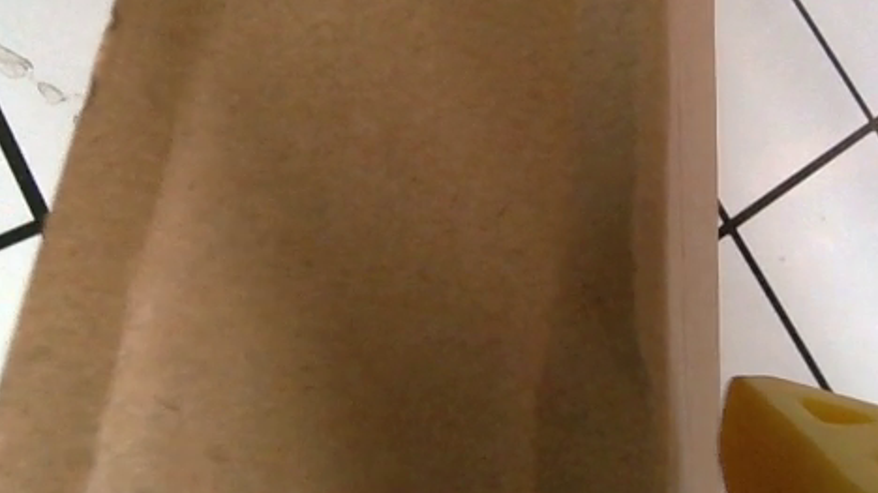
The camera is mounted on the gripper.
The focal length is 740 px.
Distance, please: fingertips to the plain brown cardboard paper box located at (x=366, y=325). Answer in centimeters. Around 4.5 centimeters
